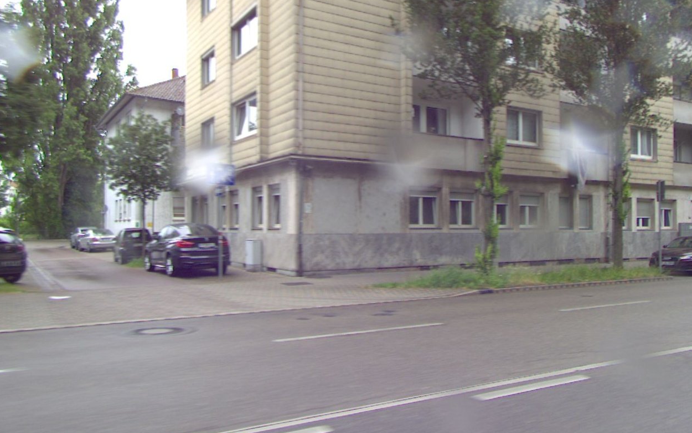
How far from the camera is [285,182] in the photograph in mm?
16731

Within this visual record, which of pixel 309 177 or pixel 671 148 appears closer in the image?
pixel 309 177

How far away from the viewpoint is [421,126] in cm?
2046

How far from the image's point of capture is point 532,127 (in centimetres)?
2224

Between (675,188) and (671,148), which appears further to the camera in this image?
(671,148)

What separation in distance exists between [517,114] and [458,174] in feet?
12.6

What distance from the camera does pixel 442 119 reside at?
21166 mm

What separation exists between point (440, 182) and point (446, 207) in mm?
963

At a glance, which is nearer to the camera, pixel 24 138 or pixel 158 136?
pixel 24 138

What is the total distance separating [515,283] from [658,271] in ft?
22.0

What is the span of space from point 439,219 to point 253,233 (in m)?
6.57

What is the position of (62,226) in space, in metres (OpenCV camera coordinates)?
(-28.51, 0.97, 53.13)

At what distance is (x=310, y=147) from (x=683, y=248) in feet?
45.2

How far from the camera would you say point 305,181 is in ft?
54.5

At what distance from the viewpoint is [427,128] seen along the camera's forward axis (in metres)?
22.4

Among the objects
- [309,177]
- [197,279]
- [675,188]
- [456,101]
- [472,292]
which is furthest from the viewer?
[675,188]

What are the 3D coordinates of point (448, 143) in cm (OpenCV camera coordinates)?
(360, -247, 1962)

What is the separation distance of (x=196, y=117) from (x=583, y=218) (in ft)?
57.7

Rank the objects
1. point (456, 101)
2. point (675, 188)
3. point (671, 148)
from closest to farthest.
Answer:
1. point (456, 101)
2. point (675, 188)
3. point (671, 148)

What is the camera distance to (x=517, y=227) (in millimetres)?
21887

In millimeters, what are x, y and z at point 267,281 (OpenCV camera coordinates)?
(-2095, 1644, 14278)

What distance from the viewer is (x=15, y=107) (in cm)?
1236

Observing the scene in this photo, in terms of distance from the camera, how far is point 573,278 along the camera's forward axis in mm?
15811
